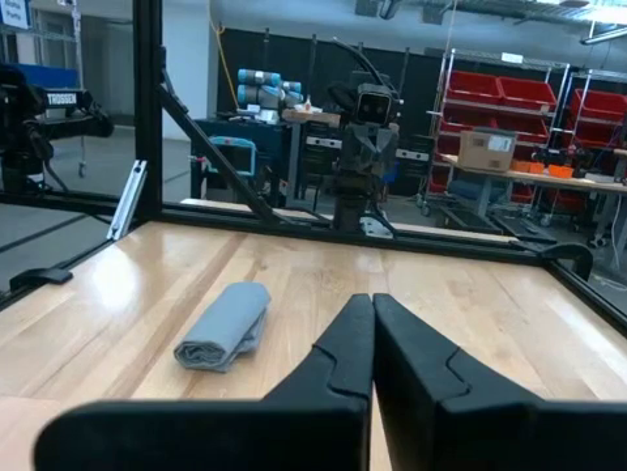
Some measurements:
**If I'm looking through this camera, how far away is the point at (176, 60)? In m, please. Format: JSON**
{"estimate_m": 4.523}

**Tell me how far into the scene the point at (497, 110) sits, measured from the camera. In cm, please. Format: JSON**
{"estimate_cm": 382.1}

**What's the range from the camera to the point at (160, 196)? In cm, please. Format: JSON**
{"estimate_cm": 77.4}

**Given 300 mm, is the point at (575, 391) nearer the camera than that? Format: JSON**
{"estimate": false}

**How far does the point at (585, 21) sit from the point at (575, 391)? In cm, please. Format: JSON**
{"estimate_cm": 490.1}

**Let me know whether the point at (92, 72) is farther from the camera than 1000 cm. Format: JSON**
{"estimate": false}

